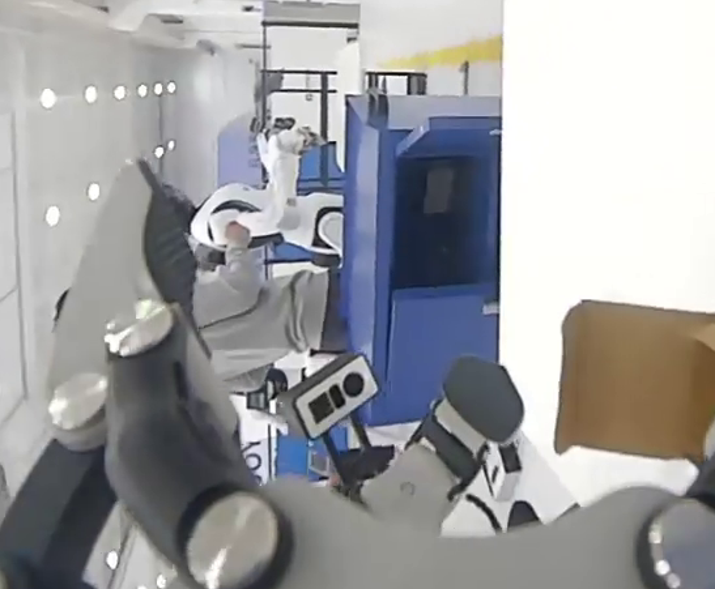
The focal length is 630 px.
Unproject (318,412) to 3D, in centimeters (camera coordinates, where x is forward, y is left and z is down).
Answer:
(48.3, 2.1, 7.9)

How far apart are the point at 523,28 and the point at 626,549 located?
2.481 feet

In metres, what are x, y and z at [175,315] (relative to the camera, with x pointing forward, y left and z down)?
(0.095, 0.024, 0.002)

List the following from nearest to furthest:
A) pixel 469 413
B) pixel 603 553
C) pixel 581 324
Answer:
pixel 603 553
pixel 581 324
pixel 469 413

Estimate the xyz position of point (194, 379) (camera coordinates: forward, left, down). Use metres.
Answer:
(0.091, 0.020, 0.010)

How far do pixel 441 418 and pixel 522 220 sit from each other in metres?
0.384

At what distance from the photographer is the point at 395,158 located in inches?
45.10

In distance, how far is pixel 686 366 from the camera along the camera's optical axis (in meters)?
0.319

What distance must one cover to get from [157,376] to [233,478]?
19 millimetres

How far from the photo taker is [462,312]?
48.90 inches

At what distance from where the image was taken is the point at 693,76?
416 mm

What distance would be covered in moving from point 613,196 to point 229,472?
541 millimetres

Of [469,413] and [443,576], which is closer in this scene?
[443,576]

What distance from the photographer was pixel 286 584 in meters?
0.065

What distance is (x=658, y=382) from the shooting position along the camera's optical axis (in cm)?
32.0

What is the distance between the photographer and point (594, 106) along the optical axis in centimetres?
56.1

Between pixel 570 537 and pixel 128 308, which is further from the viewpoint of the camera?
pixel 128 308

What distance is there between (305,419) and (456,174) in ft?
3.490

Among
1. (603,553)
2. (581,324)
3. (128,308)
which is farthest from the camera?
(581,324)

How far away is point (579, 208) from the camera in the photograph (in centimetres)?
61.3

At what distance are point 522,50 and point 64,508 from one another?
29.35 inches

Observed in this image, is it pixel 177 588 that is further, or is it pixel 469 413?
pixel 469 413

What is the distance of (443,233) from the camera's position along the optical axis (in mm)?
1471
